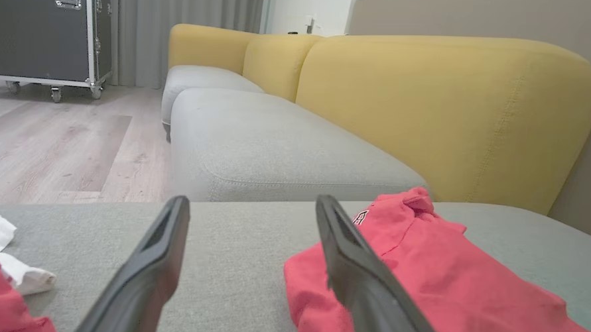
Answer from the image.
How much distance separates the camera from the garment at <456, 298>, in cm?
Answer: 25.2 cm
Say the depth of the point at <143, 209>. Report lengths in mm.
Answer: 359 mm
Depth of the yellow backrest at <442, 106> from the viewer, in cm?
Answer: 85.9 cm
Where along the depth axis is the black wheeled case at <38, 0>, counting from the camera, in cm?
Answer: 184.2 cm
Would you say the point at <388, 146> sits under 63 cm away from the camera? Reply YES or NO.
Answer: NO
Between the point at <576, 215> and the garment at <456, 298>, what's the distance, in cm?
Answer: 83.0 cm
